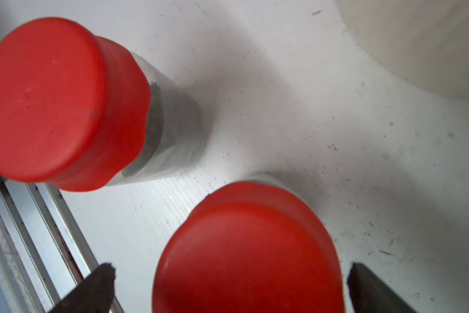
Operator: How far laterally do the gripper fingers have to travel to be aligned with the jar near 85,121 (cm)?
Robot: left by 5 centimetres
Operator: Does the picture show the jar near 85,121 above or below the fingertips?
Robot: above
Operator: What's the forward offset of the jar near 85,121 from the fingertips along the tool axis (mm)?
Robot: 24 millimetres
